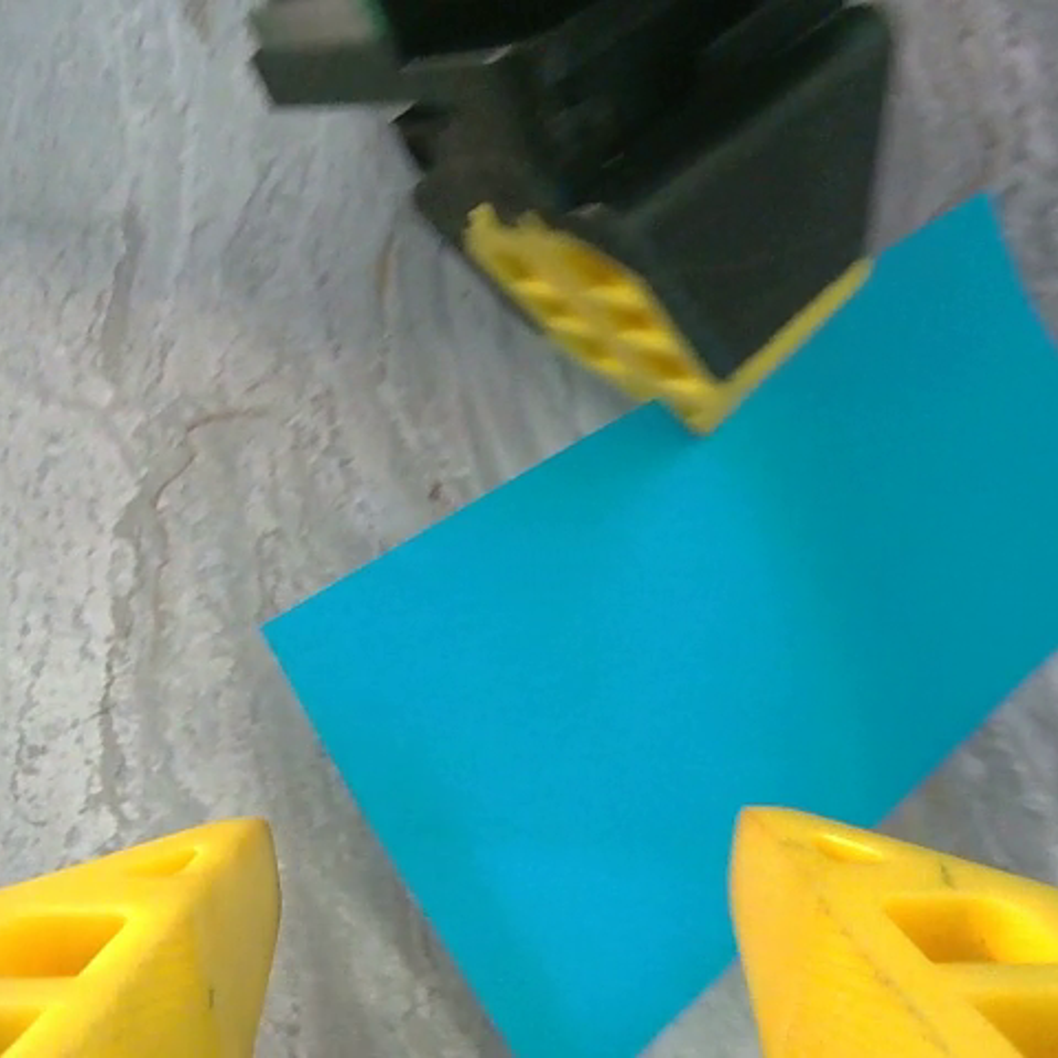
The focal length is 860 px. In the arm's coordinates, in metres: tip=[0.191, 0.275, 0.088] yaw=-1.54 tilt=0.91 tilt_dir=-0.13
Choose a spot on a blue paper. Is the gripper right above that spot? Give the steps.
Blue paper: at (677, 629)
Going straight down, the gripper lands at: (444, 887)
Offset right in the picture ≈ 0.041 m
Offset up in the picture ≈ 0.043 m
Picture right, in the arm's axes = (cos(yaw), sin(yaw)) = (cos(-1.54), sin(-1.54)) = (0.031, -1.000)
Picture up, in the arm's axes = (-sin(yaw), cos(yaw)) = (1.000, 0.031)
Move = offset right * picture right + offset up * picture up = 0.041 * (0.031, -1.000) + 0.043 * (1.000, 0.031) = (0.044, -0.040) m
New position = tip + move = (0.191, 0.275) + (0.044, -0.040) = (0.235, 0.235) m
Distance to move = sqrt(0.044^2 + (-0.040)^2) = 0.059 m
Lined up (within 0.02 m)? 0.059 >= 0.02, so no
